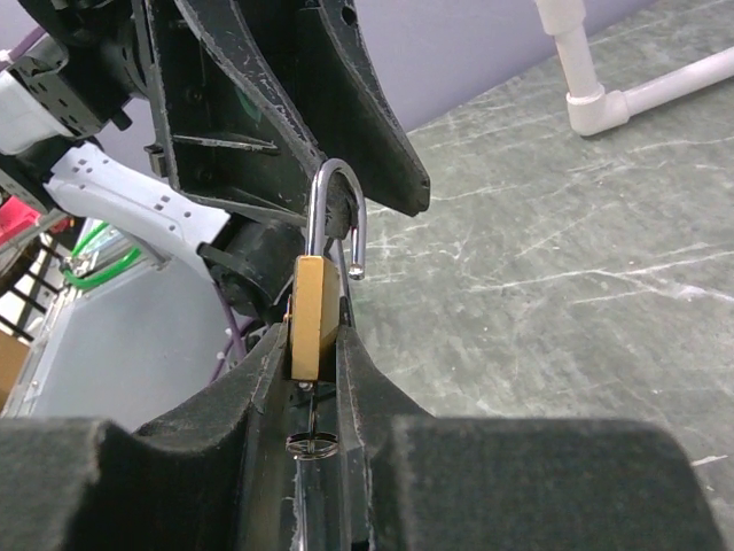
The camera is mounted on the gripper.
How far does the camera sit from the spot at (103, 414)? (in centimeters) 59.9 cm
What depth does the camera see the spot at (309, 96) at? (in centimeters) 19.6 cm
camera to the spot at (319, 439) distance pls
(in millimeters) 124 mm
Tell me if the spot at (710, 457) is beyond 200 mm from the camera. Yes
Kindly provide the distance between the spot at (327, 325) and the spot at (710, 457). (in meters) 0.296 m
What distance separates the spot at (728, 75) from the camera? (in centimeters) 47.5 cm
